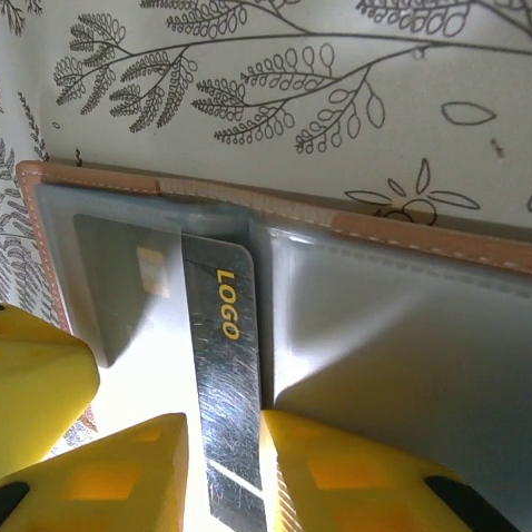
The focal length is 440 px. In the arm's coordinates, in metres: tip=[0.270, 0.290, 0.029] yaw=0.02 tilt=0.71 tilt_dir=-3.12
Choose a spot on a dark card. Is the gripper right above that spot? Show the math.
Dark card: at (222, 334)
Going straight down, the gripper lands at: (260, 399)
Error right in the image: about -0.011 m
Error up in the image: about 0.014 m
Image right, in the arm's axes = (cos(yaw), sin(yaw)) = (cos(0.02), sin(0.02)) = (1.000, 0.020)
Image up, in the arm's axes = (-sin(yaw), cos(yaw)) = (-0.020, 1.000)
Move = error right * image right + error up * image up = -0.011 * (1.000, 0.020) + 0.014 * (-0.020, 1.000) = (-0.011, 0.014) m
Goal = tip + move = (0.270, 0.290) + (-0.011, 0.014) = (0.259, 0.304) m
Distance to move = sqrt((-0.011)^2 + 0.014^2) = 0.018 m
Lined up (within 0.02 m)? 0.018 < 0.02, so yes
